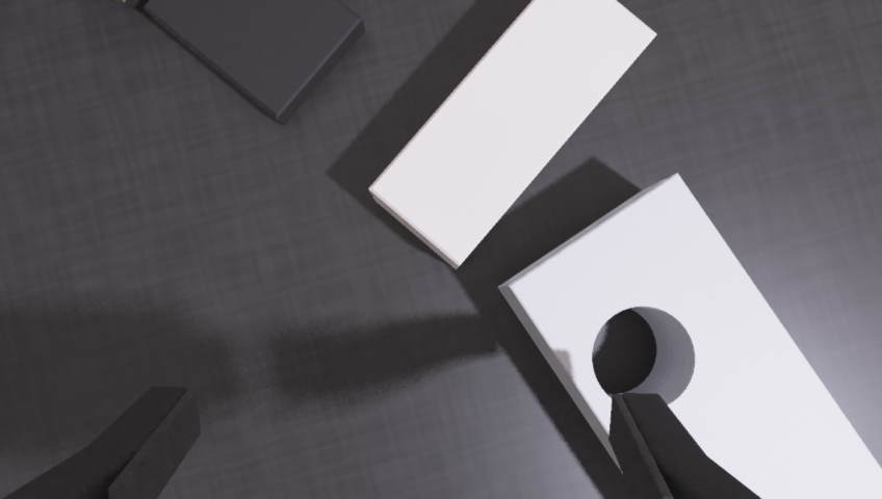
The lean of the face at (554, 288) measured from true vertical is 90°.
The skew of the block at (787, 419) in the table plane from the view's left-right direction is 56°.
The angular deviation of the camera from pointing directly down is 4°.
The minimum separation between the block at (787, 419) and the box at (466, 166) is 0.014 m.
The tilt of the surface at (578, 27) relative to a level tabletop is 0°.
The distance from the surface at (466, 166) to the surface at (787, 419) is 0.113 m.
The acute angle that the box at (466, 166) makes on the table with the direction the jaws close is 50°.
